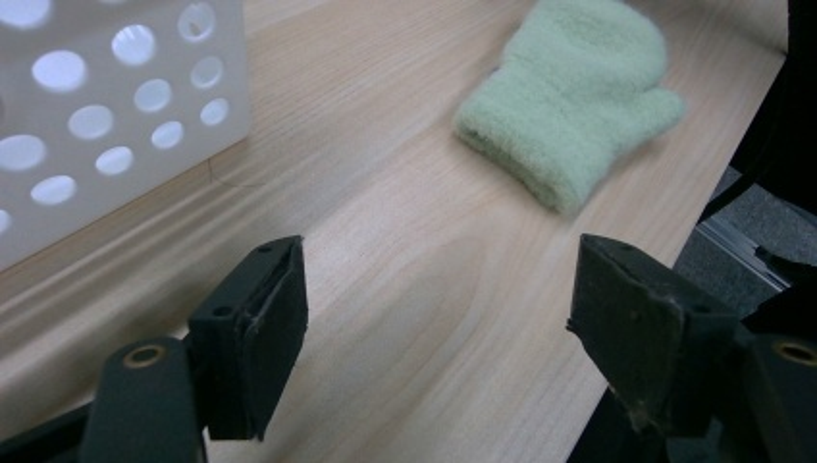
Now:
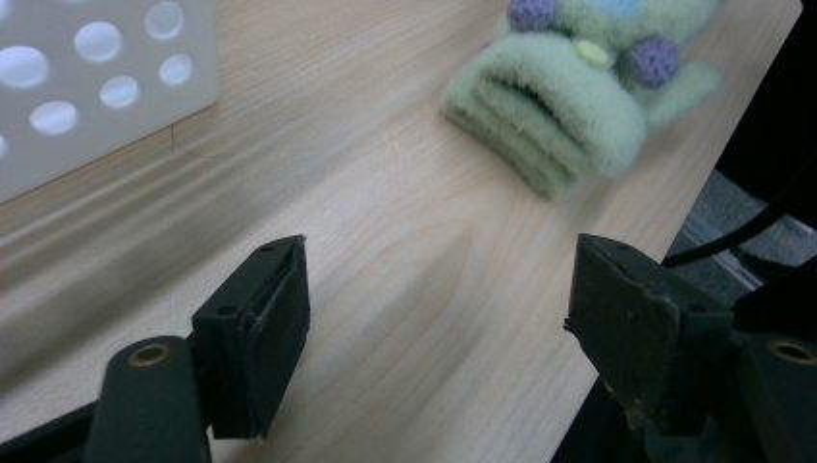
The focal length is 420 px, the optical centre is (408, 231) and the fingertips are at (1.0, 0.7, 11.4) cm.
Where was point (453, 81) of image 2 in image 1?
[464, 105]
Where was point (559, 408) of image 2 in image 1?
[573, 413]
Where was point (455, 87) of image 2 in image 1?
[466, 111]
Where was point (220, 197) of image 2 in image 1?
[254, 223]
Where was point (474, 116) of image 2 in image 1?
[485, 137]
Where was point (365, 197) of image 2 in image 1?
[385, 219]
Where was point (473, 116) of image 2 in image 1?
[484, 137]
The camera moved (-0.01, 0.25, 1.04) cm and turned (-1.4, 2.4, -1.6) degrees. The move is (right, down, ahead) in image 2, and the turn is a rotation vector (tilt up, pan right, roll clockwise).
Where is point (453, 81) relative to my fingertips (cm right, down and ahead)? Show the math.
In image 1: (464, 105)
Lens distortion: small
Corrected for the turn = (464, 105) rotated by (1.4, -2.4, 1.6) degrees = (450, 96)
Parallax in y = 96 - 81 = 15 px
Pixels from centre = 96 - 231 = -135 px
Depth = (focal length × move down - pixels from centre × move ahead) / parallax = (420 × 0.25 - (-135) × 1.04) / 15 = (105 - (-140.4)) / 15 = 245.4 / 15 = 16.4 cm
Right of the camera = (x - centre x) × depth / focal length = (453 - 408) × 16.4 / 420 = 1.8 cm
Down from the camera = (y - centre y) × depth / focal length = (81 - 231) × 16.4 / 420 = -5.9 cm
From the fingertips = (right, down, depth) - fingertips = (1.8, -5.9, 16.4) - (1.0, 0.7, 11.4) = (0.8, -6.6, 5.0) cm
Between the fingers? no
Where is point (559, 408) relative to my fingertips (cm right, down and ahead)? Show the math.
In image 1: (573, 413)
Lens distortion: small
Corrected for the turn = (573, 413) rotated by (1.4, -2.4, 1.6) degrees = (547, 402)
Parallax in x = 547 - 559 = -12 px
Pixels from centre = 547 - 408 = 139 px
Depth = (focal length × move right - pixels from centre × move ahead) / parallax = (420 × (-0.01) - 139 × 1.04) / (-12) = (-4.2 - 144.56) / (-12) = -148.76 / (-12) = 12.4 cm
Right of the camera = (x - centre x) × depth / focal length = (559 - 408) × 12.4 / 420 = 4.5 cm
Down from the camera = (y - centre y) × depth / focal length = (408 - 231) × 12.4 / 420 = 5.2 cm
From the fingertips = (right, down, depth) - fingertips = (4.5, 5.2, 12.4) - (1.0, 0.7, 11.4) = (3.5, 4.5, 1.0) cm
Between the fingers? no
